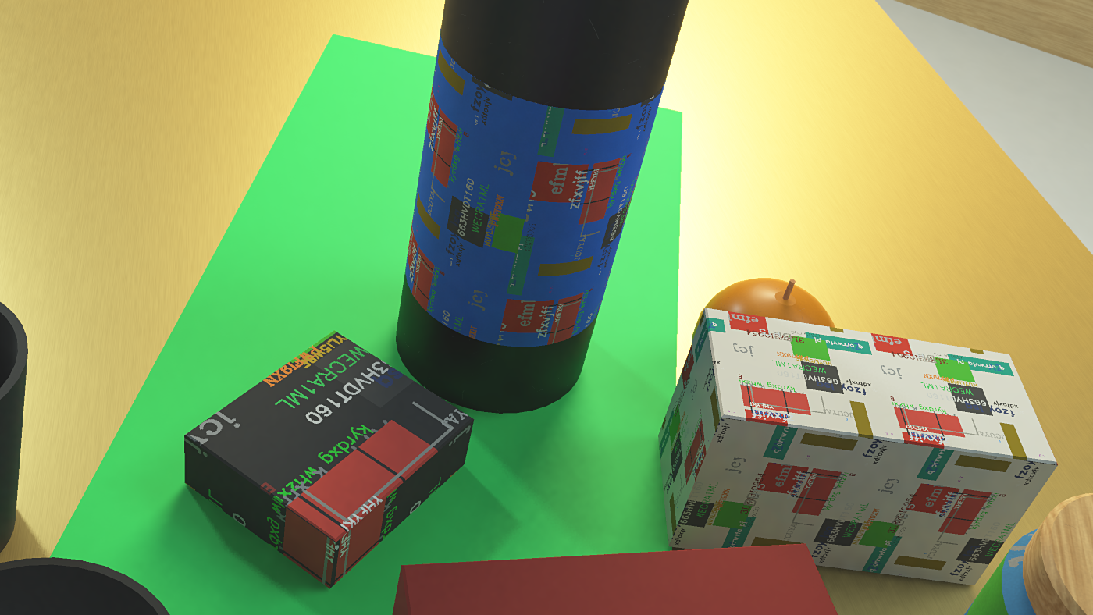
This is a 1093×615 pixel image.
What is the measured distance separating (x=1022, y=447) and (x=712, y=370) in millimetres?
120

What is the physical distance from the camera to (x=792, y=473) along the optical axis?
44.8 cm

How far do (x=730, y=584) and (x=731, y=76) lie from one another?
500 millimetres

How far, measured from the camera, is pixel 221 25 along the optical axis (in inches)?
28.51

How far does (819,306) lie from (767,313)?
0.100 ft

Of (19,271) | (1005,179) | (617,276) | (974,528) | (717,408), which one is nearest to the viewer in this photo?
(717,408)

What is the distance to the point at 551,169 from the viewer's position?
0.434 metres

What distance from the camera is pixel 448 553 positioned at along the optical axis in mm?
454

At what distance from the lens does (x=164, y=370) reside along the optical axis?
0.498 meters

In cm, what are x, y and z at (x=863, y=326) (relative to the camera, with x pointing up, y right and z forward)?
(-1.0, 16.5, 61.6)

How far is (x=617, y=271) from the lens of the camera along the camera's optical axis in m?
0.610

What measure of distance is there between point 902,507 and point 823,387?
0.192 feet

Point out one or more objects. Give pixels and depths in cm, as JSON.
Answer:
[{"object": "box", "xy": [327, 455], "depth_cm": 44.2}]

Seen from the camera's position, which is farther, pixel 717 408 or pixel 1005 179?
pixel 1005 179

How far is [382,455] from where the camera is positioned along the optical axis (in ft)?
1.467

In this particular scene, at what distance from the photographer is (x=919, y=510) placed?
1.513 feet

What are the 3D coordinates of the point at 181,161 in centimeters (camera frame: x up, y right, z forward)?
(7.6, -18.9, 61.2)

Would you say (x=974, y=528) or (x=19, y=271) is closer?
(x=974, y=528)
